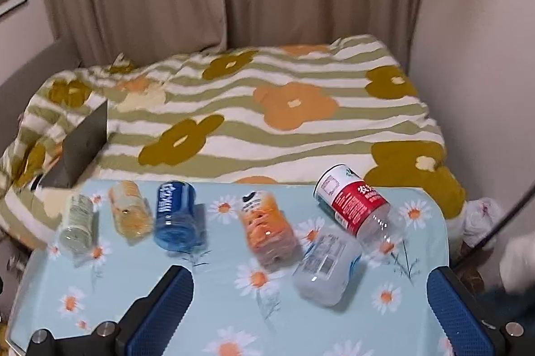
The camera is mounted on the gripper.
Is the red label too wide to go between the gripper's fingers at their full opening of 100 millimetres?
(A) No
(B) Yes
=> (A) No
Camera stays still; the red label moves. Right or left to be horizontally centred?
(A) right
(B) left
=> (B) left
